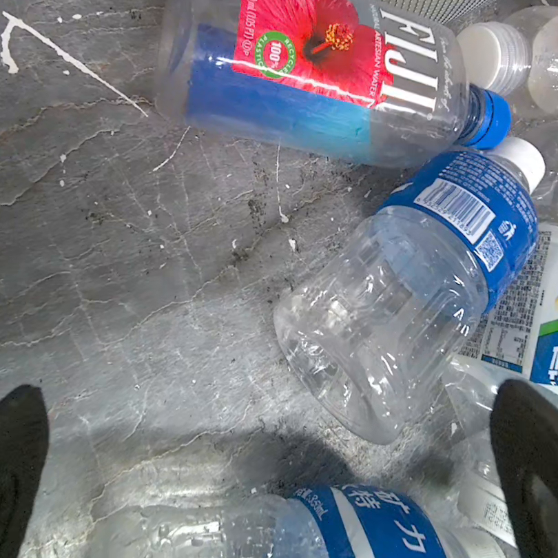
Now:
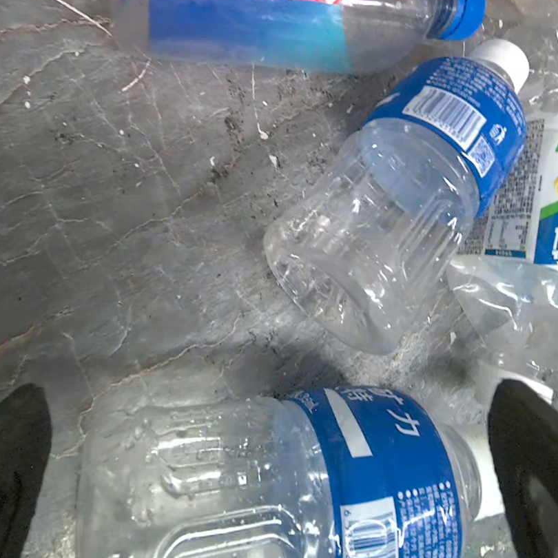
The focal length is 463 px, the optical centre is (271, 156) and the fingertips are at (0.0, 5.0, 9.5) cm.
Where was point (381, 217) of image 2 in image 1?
[388, 299]
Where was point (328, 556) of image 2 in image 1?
out of view
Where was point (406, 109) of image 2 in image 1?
[417, 199]
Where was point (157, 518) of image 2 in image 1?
out of view
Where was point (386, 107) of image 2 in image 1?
[401, 195]
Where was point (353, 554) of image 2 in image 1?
out of view
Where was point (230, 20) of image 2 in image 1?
[269, 108]
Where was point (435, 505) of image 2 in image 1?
out of view
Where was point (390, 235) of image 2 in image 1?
[396, 320]
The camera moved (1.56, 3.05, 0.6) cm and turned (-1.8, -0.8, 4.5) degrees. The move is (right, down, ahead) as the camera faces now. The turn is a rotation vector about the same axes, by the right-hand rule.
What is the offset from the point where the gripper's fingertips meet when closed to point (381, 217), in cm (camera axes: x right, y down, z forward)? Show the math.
Match in image 1: (388, 299)
Lens distortion: small, but non-square pixels can throw off triangulation
Depth ≈ 17.4 cm
Right of the camera = (x - centre x) · depth / focal length = (381 - 271) · 17.4 / 463 = 4.1 cm
Down from the camera = (y - centre y) · depth / focal length = (217 - 156) · 17.4 / 463 = 2.3 cm
Offset = (right, down, depth) - fingertips = (4.1, 2.3, 17.4) - (0.0, 5.0, 9.5) = (4.1, -2.7, 7.9) cm
Between the fingers? no
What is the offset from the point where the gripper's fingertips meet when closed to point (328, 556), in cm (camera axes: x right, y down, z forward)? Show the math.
Match in image 1: out of view, so can't triangulate
Depth ≈ 13.6 cm
Right of the camera ≈ 1.7 cm
Down from the camera ≈ 11.0 cm
Offset = (right, down, depth) - fingertips = (1.7, 11.0, 13.6) - (0.0, 5.0, 9.5) = (1.7, 6.0, 4.1) cm
Between the fingers? no
